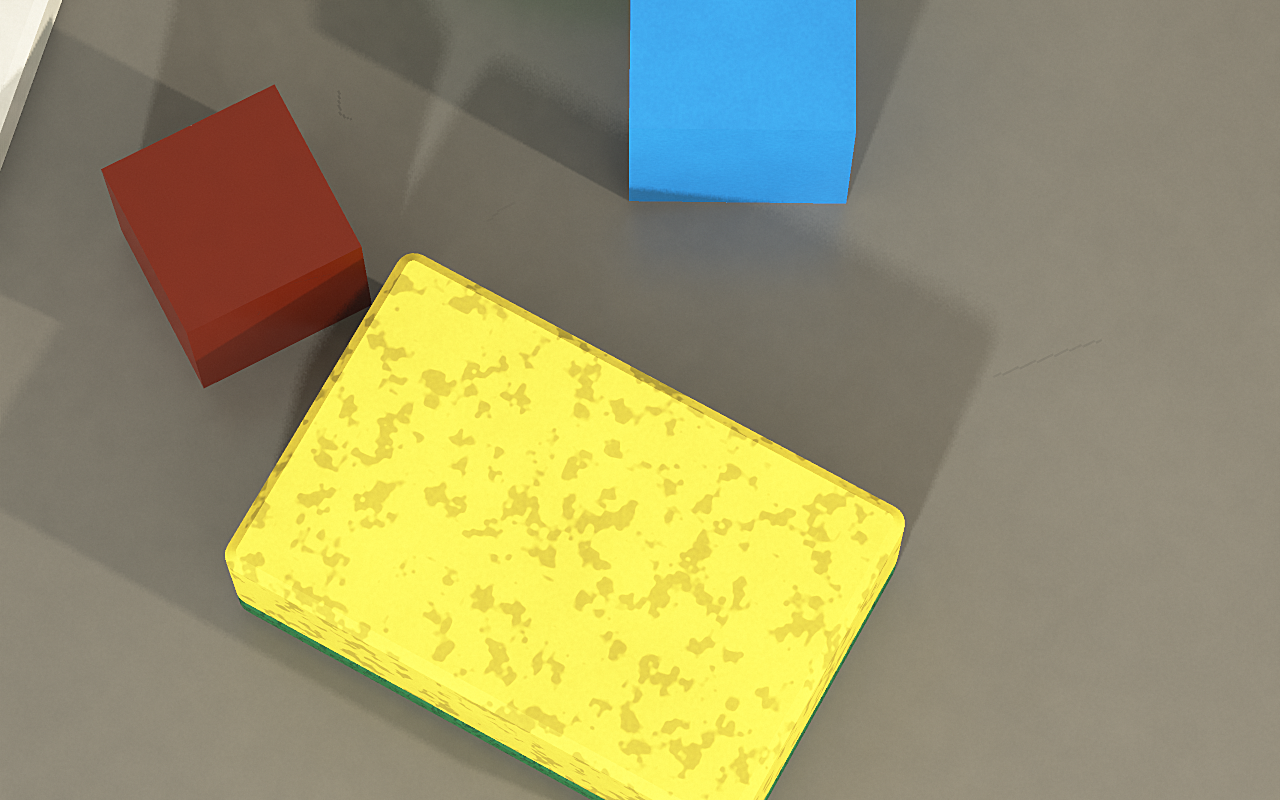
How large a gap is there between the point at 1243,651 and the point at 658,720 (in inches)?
4.34

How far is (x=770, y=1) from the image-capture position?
0.816m

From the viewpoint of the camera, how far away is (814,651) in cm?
79.0

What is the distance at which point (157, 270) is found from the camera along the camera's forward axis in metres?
0.807

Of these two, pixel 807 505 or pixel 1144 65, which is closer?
pixel 807 505

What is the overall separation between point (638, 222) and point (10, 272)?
114mm

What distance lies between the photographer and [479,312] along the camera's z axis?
80.7cm

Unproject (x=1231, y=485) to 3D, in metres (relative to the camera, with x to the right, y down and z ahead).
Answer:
(0.105, 0.015, 0.832)

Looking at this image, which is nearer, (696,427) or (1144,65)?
(696,427)

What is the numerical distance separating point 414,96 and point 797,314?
0.081m

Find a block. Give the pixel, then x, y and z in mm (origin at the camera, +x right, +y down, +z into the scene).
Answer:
(239, 235), at (-69, -29, 809)

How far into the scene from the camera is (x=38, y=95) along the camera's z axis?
852 mm

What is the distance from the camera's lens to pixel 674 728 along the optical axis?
2.580 feet

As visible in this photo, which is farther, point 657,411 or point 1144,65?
point 1144,65

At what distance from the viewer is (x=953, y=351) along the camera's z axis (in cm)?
83.9

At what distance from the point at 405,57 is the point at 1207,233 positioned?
15.0 centimetres

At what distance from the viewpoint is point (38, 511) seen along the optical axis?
830mm

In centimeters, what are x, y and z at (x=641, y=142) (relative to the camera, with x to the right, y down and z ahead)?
(0.0, -4.5, 81.6)
